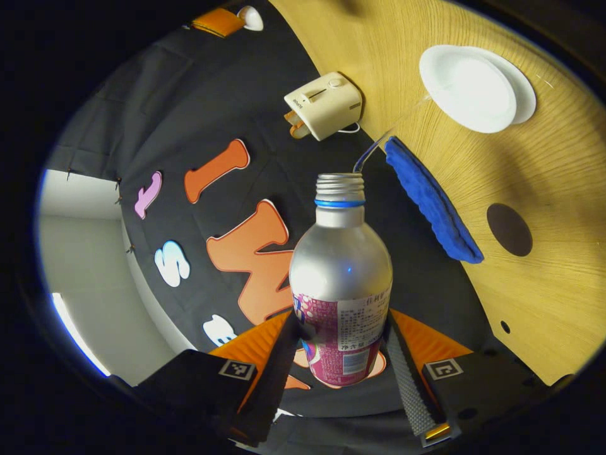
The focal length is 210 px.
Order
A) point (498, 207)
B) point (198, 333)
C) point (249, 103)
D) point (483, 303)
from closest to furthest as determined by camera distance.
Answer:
point (498, 207), point (483, 303), point (249, 103), point (198, 333)

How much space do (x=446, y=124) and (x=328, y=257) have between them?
274mm

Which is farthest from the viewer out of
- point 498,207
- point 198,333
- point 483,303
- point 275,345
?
point 198,333

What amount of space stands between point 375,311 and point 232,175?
675 mm

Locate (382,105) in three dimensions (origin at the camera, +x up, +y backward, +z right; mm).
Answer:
(305, -341, 158)

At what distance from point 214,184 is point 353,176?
693 mm

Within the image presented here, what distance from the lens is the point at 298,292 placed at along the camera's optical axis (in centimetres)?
10.7

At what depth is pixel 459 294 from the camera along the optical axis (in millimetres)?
418

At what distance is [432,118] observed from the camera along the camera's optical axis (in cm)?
21.7

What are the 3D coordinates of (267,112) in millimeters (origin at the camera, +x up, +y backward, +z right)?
(419, -555, -131)

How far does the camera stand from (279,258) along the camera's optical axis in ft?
1.967

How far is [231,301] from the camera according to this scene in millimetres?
654

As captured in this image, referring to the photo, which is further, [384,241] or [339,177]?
[384,241]

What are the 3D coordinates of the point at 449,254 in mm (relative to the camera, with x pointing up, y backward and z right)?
(-77, -407, 366)

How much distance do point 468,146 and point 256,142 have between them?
591 mm

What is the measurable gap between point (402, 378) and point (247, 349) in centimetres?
8.3

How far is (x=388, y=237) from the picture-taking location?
20.21 inches

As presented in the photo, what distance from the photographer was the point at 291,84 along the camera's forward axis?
51.8cm

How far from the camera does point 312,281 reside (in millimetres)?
98

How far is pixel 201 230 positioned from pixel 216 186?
0.202 meters

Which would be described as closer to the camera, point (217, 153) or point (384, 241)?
point (384, 241)

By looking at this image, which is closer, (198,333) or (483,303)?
(483,303)

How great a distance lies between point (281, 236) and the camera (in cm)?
60.4
